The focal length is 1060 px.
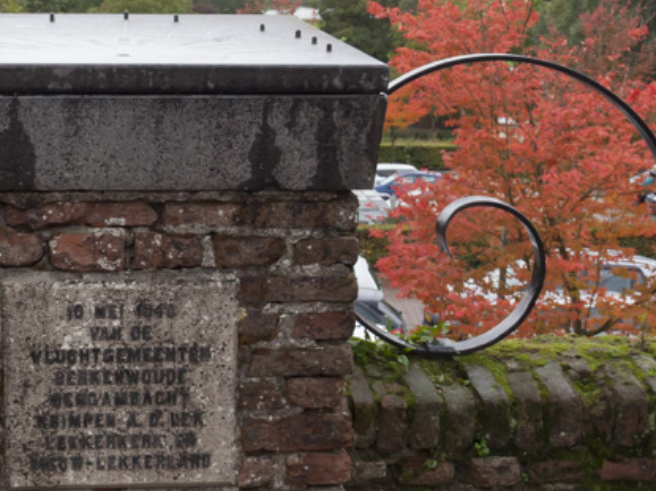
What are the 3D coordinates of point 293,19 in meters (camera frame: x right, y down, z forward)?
(-0.14, -0.85, 4.05)

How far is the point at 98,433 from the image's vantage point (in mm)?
2901

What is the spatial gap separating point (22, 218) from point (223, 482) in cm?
94

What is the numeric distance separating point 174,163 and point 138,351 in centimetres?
54

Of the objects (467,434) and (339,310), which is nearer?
(339,310)

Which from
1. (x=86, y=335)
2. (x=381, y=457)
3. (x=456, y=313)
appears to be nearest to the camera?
(x=86, y=335)

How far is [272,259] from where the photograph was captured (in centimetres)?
295

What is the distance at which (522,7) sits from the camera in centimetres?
1268

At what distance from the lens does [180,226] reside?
113 inches

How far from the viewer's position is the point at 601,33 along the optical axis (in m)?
19.4

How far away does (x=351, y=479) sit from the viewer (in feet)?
11.9

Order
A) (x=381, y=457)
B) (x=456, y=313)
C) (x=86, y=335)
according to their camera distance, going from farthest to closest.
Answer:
(x=456, y=313), (x=381, y=457), (x=86, y=335)

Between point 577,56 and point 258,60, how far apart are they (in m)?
16.6

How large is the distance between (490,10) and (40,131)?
1014 cm

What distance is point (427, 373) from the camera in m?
3.84

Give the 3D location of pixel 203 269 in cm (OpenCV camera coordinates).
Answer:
(-34, 7, 292)

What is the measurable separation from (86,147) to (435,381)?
5.36 ft

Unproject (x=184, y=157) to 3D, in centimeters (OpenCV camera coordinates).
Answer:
(-38, -23, 279)

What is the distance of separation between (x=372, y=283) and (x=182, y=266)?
12.7 metres

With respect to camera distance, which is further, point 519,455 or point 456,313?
point 456,313

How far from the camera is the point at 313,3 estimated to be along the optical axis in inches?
1722

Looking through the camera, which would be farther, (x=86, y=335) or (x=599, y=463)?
(x=599, y=463)

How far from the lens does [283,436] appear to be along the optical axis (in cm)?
303
